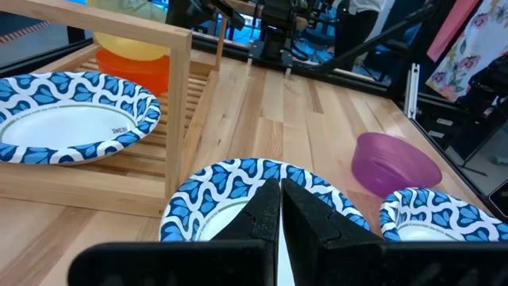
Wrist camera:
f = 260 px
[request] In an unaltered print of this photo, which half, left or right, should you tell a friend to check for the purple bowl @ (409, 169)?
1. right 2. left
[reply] 1.
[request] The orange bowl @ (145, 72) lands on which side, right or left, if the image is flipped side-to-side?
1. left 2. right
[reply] 2.
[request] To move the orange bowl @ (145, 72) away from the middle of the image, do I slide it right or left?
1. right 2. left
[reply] 2.
